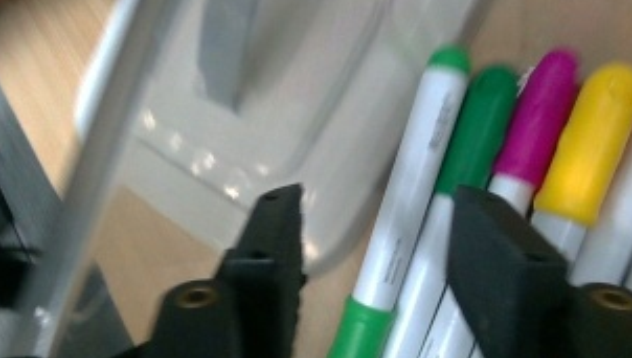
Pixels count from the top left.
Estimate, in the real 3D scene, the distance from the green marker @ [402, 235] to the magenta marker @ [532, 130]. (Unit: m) 0.055 meters
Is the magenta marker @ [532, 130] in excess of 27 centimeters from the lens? no
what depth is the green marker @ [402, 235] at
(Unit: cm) 14.7 centimeters
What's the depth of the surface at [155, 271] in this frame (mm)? 224 millimeters
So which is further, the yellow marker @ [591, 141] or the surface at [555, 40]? the surface at [555, 40]
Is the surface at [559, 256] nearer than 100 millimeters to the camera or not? yes
